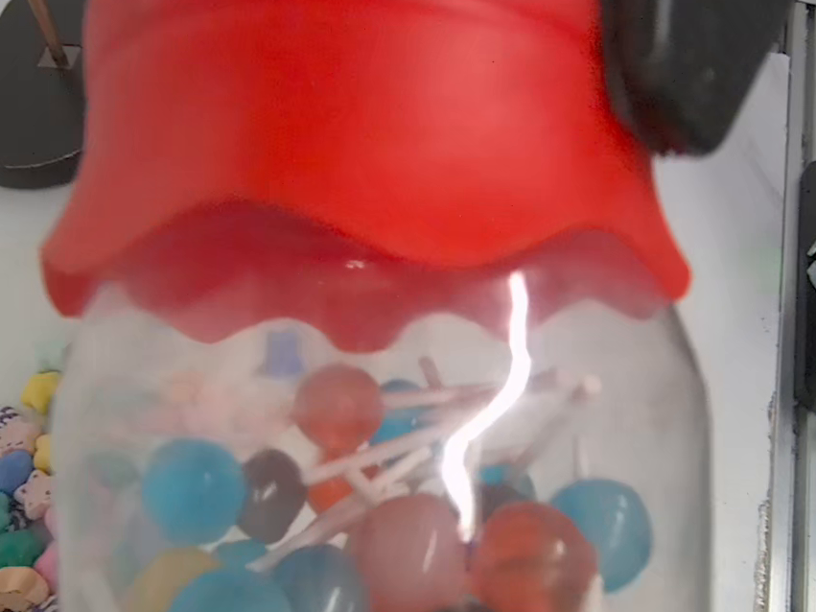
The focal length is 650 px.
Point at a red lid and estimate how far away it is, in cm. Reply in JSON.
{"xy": [340, 28], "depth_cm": 5.3}
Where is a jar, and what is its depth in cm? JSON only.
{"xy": [309, 244], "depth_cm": 5.4}
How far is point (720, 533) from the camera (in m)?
0.343
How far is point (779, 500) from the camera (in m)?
0.353
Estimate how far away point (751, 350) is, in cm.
39.6
